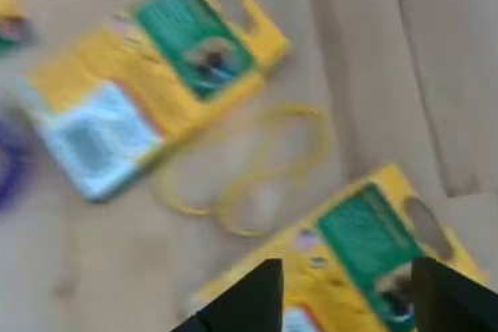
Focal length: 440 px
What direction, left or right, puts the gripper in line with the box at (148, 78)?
left
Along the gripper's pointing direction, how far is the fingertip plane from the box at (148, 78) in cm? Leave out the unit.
11.6
